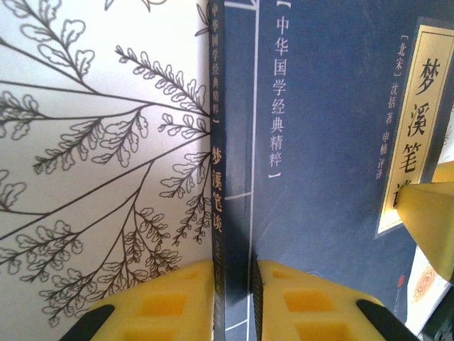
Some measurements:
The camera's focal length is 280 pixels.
To aim straight at the dark-blue book @ (x=333, y=91), how far up or down in the gripper's frame should the gripper travel, in cm? Count down as positive.
Answer: -5.6
How far must I push the gripper forward so the fingertips line up with the dark-blue book @ (x=333, y=91), in cm?
Answer: 2.3
How far do I shift left or right to line up with the dark-blue book @ (x=333, y=91), in cm? Positive means right.
Answer: 3.2
